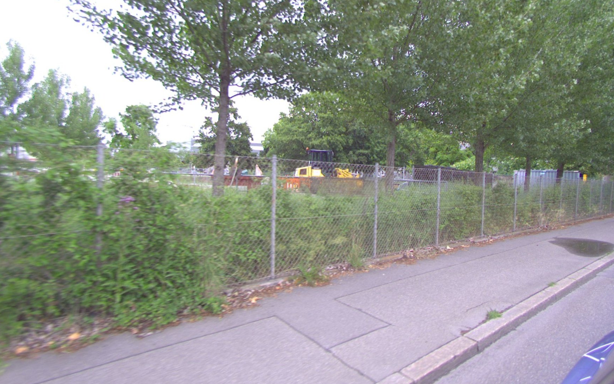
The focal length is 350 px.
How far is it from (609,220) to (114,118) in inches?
2444

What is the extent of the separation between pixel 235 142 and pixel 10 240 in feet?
162

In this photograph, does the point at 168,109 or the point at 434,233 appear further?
the point at 434,233

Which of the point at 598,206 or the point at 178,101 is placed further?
the point at 598,206

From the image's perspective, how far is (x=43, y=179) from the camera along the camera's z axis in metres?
3.04

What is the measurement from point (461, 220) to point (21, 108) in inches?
1146

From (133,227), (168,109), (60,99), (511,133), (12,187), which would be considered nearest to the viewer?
(12,187)

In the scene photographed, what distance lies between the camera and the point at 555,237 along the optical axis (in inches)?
358

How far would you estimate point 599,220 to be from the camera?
13.4 m

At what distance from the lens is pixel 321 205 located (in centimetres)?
531

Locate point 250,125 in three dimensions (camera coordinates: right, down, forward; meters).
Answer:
(-8.96, -10.18, 55.58)

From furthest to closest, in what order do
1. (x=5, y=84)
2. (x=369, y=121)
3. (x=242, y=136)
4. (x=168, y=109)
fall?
1. (x=242, y=136)
2. (x=5, y=84)
3. (x=369, y=121)
4. (x=168, y=109)

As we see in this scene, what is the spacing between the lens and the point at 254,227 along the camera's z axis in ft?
15.0

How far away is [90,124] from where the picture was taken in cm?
3334

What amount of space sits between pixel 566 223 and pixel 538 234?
143 inches

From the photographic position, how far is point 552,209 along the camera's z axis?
38.2 ft

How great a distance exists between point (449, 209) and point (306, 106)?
3.89 meters

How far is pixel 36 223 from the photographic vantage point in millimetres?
3149

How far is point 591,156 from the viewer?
13.6 m

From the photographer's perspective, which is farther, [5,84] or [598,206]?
[5,84]

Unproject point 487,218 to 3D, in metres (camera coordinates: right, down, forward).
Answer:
(4.56, 0.66, 8.76)

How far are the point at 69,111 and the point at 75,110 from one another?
0.57 metres

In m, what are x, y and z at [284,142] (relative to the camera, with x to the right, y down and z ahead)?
(-2.70, -5.75, 42.47)
